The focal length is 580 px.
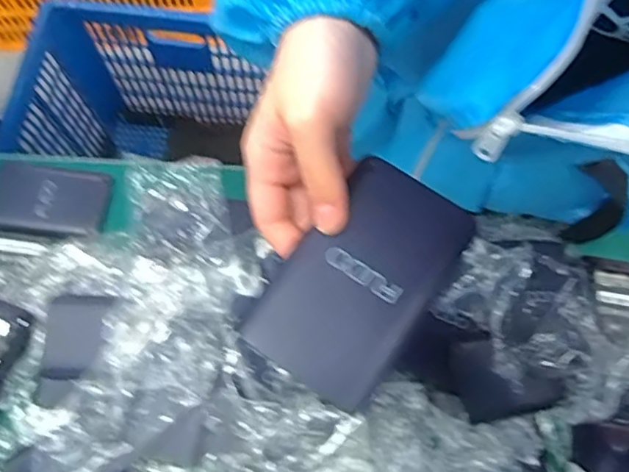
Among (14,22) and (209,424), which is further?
(14,22)

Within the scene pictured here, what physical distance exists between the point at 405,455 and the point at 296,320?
0.777 feet

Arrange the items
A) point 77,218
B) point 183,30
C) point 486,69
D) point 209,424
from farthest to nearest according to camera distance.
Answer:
point 183,30, point 77,218, point 209,424, point 486,69

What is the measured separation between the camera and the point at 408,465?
442mm

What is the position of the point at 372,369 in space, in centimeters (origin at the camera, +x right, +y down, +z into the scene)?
(2.6, 6.1, 26.5)

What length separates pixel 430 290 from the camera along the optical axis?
277mm

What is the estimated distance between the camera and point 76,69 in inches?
45.68

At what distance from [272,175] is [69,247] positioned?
0.314 m

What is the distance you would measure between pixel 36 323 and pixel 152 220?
131 mm

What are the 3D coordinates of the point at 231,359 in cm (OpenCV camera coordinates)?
(-6.5, 9.7, 45.8)

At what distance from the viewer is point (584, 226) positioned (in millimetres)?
521

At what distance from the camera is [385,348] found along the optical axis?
26.9cm

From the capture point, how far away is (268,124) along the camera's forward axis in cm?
27.5

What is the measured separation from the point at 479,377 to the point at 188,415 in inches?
9.46

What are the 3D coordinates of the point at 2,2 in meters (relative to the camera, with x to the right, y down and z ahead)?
(-0.693, -0.519, 1.285)

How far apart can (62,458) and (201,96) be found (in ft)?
3.071

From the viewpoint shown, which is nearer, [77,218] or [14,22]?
[77,218]

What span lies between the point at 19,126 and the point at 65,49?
217mm

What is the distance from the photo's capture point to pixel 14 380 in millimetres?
491

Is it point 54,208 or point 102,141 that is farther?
point 102,141

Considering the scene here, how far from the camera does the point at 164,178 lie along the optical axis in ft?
1.811

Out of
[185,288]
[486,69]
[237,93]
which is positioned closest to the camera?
[486,69]

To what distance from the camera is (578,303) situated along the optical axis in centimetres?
50.6
